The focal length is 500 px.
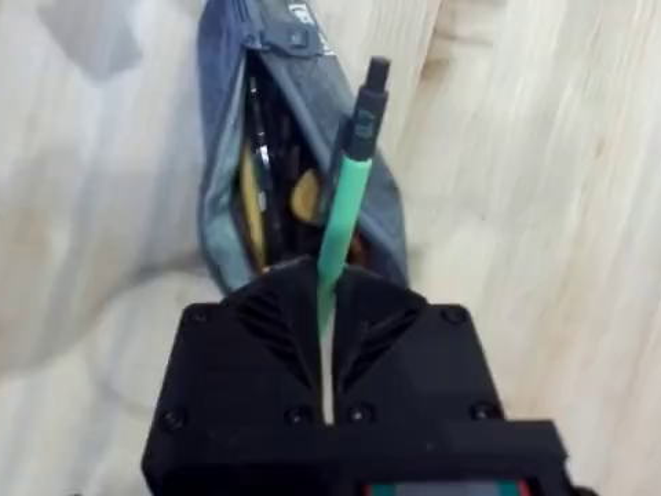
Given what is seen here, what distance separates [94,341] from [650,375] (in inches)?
16.31

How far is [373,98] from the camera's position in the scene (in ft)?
0.599

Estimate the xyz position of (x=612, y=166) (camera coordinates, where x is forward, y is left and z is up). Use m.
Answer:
(0.379, -0.211, 0.061)

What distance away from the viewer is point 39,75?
1.116 feet

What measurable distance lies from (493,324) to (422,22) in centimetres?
22.6

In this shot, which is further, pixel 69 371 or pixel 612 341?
pixel 612 341

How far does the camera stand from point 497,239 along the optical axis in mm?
374

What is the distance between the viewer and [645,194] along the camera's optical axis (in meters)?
0.383

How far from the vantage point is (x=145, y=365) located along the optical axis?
1.161 feet

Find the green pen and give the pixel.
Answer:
[344, 186]

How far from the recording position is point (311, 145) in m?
0.275

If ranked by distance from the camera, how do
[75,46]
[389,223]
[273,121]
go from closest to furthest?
[389,223] → [273,121] → [75,46]

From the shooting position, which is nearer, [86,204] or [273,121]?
[273,121]

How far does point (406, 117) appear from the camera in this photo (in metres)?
0.363

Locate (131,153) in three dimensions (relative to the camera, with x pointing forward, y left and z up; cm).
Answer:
(34.7, 13.8, 6.6)

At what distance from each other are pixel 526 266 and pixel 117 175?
30.2cm

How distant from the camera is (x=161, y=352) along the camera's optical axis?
0.354m

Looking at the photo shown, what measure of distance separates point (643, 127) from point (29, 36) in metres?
0.446
